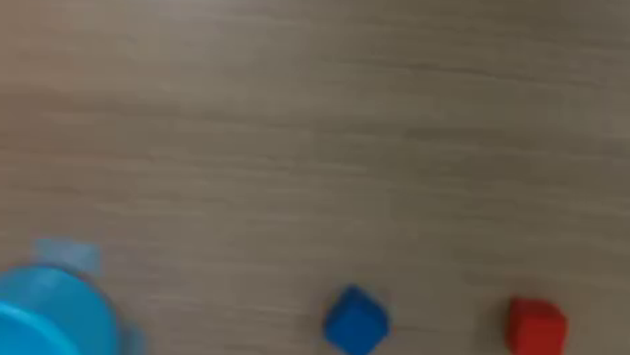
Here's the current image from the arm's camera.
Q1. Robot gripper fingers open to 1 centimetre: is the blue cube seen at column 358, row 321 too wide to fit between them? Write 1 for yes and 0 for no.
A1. 1

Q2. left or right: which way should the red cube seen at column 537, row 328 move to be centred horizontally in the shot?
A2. left

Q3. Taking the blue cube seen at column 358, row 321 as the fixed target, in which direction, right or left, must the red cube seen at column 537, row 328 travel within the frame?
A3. left

